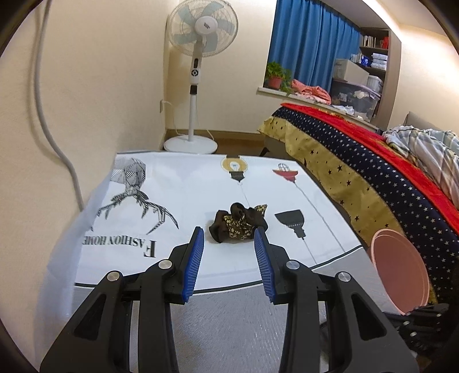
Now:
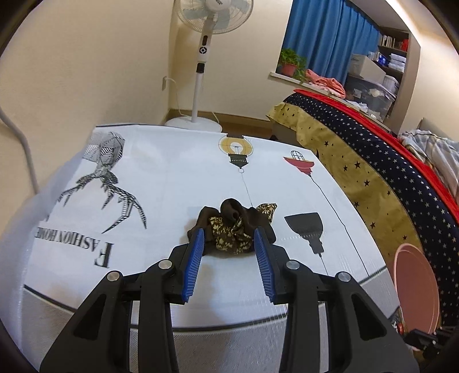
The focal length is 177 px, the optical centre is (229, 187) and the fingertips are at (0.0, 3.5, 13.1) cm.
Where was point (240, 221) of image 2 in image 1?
[244, 215]
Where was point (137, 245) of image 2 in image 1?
[175, 241]
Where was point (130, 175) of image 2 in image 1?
[156, 192]
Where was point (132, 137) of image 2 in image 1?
[151, 162]
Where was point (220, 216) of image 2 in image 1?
[230, 214]
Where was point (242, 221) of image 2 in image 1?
[245, 215]
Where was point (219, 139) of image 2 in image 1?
[220, 160]
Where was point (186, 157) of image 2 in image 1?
[197, 176]
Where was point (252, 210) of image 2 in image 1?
[250, 209]
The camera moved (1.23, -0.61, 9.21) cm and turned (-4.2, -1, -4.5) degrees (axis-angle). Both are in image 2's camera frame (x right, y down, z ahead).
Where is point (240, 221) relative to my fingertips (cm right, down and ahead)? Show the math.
In image 1: (244, 215)
Lens distortion: small
Without the rotation = (244, 215) rotated by (4.2, 1, 4.5) degrees = (245, 203)
Disparity in y = 203 - 221 = -18 px
Pixels from centre = 203 - 187 = 16 px
Depth = (focal length * move down - pixels from centre * move ahead) / disparity = (177 * (-0.61) - 16 * 9.21) / (-18) = (-107.97 - 147.36) / (-18) = -255.33 / (-18) = 14.2 cm
Right of the camera = (x - centre x) * depth / focal length = (240 - 229) * 14.2 / 177 = 0.9 cm
Down from the camera = (y - centre y) * depth / focal length = (221 - 187) * 14.2 / 177 = 2.7 cm
From the fingertips = (right, down, depth) - fingertips = (0.9, 2.7, 14.2) - (0.0, 3.5, 13.1) = (0.9, -0.8, 1.1) cm
Between the fingers? maybe
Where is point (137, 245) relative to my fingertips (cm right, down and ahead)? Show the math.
In image 1: (175, 241)
Lens distortion: too large to triangulate
Depth ~ 15.4 cm
Right of the camera ~ -9.3 cm
Down from the camera ~ 5.9 cm
From the fingertips = (right, down, depth) - fingertips = (-9.3, 5.9, 15.4) - (0.0, 3.5, 13.1) = (-9.3, 2.4, 2.3) cm
Between the fingers? no
